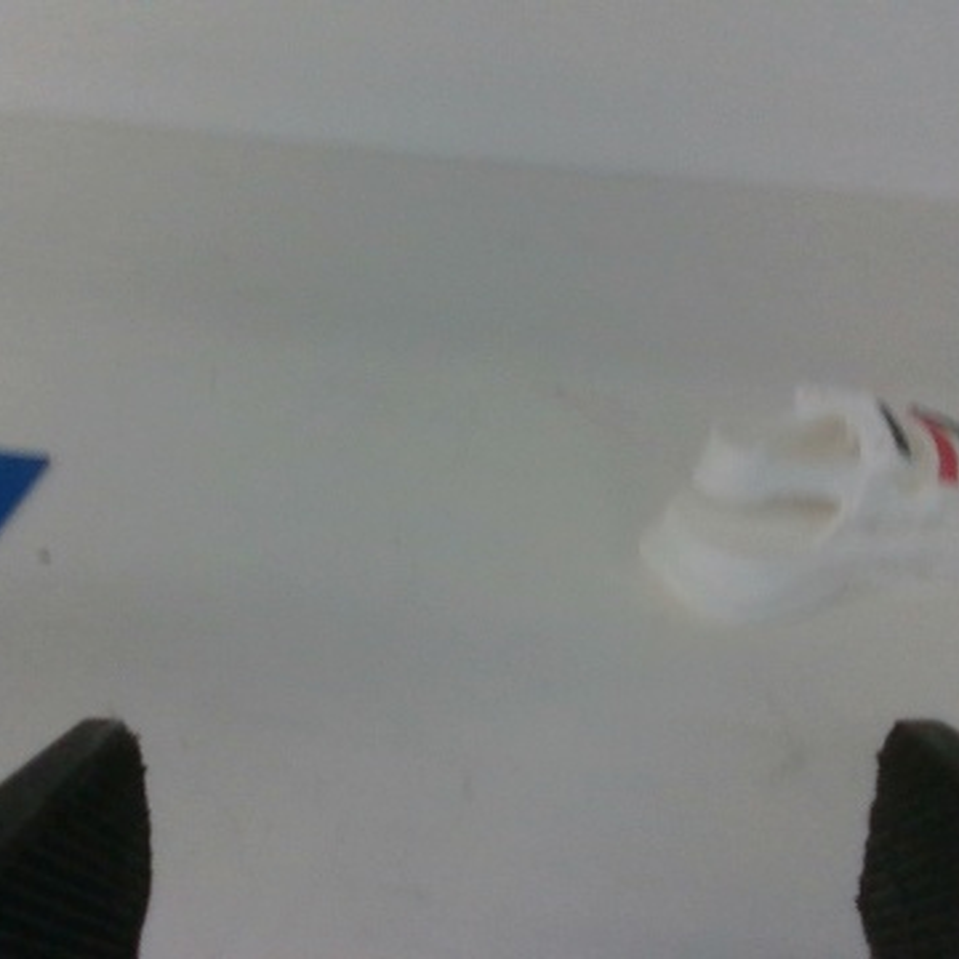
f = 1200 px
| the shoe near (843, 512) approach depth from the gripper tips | 21 centimeters |
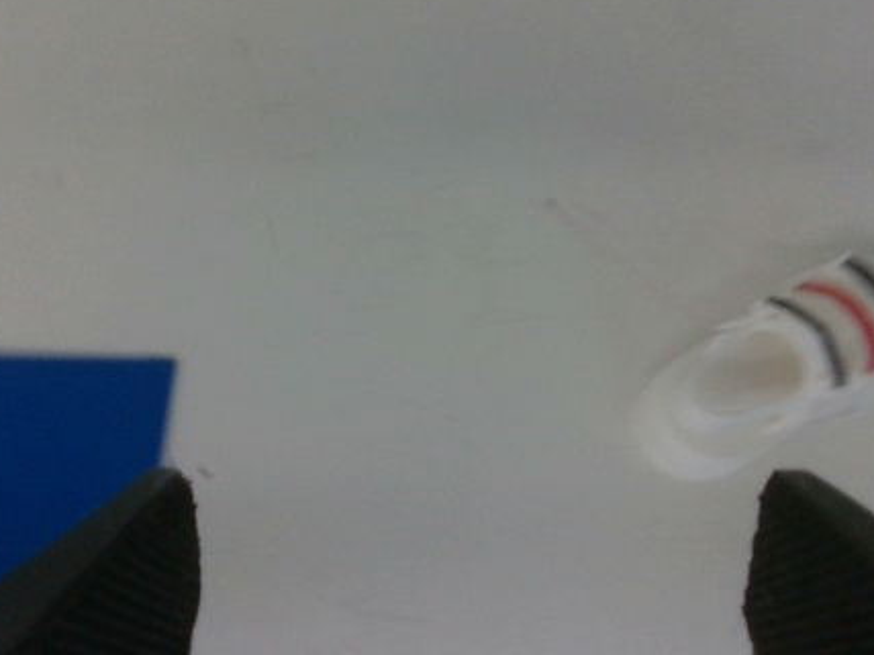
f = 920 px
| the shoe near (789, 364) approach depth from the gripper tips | 21 centimeters |
